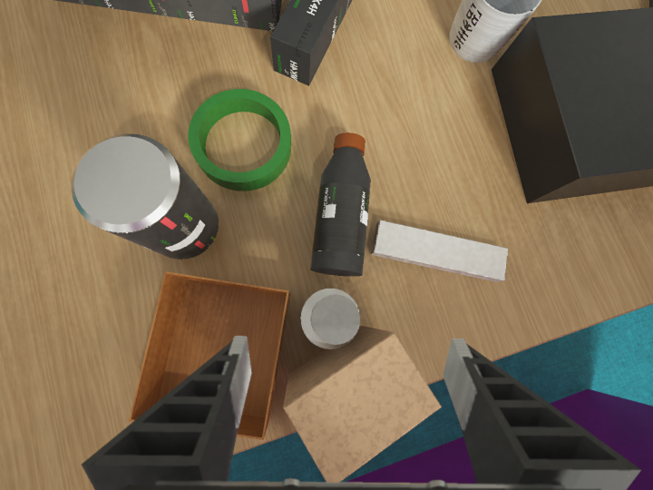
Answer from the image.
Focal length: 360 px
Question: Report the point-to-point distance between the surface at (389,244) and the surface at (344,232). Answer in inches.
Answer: 2.2

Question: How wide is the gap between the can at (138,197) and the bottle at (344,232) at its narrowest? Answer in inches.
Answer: 3.6

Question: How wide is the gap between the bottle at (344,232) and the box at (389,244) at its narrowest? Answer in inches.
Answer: 0.4

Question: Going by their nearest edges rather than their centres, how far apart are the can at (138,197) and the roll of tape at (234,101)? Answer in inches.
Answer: 0.7

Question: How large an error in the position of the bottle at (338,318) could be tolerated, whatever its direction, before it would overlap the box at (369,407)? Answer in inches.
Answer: 0.2

